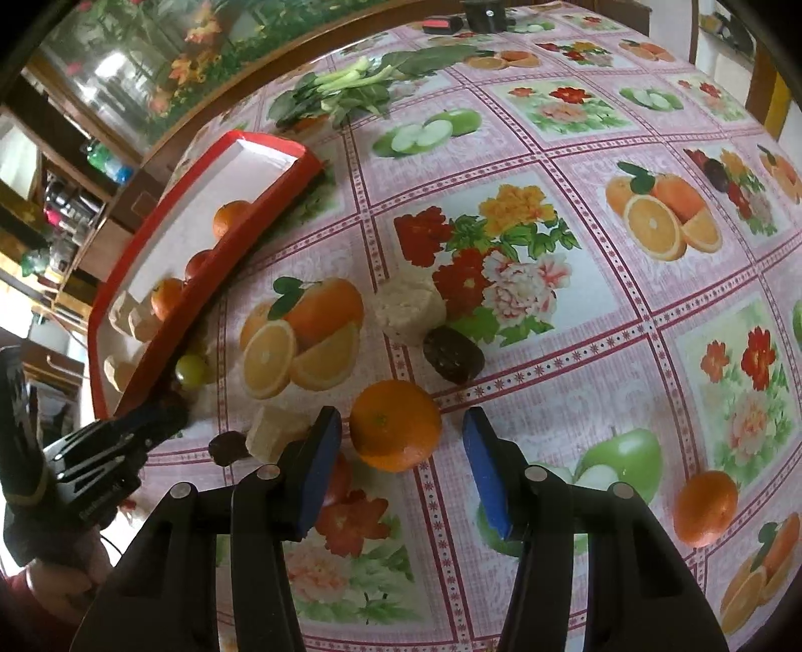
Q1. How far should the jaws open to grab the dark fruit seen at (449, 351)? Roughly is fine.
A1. about 2 centimetres

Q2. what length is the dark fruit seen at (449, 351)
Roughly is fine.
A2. about 3 centimetres

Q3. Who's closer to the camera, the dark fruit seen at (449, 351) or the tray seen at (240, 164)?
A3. the dark fruit

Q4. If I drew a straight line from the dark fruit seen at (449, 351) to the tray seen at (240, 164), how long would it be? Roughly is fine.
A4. about 31 centimetres

